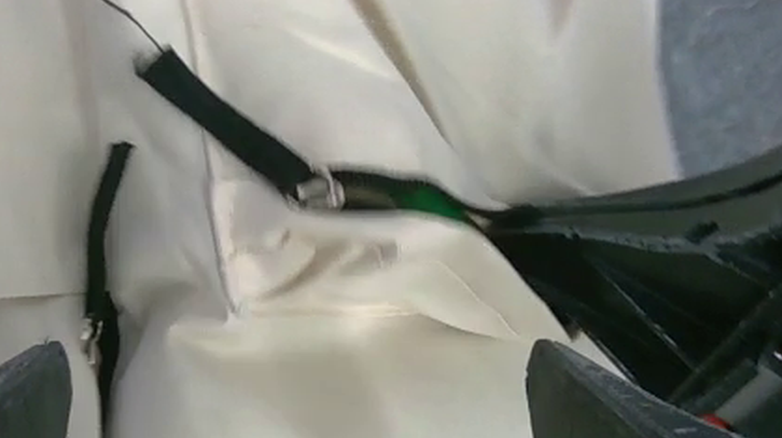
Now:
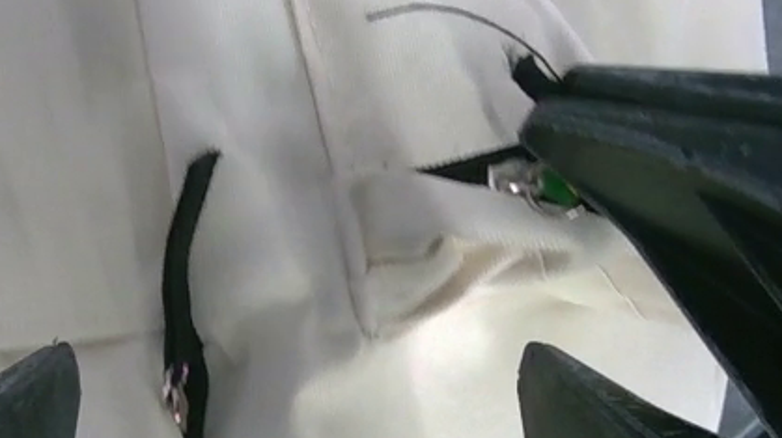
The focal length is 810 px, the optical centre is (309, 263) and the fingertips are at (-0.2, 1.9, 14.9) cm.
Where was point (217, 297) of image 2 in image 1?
[124, 268]
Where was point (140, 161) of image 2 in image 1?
[72, 160]
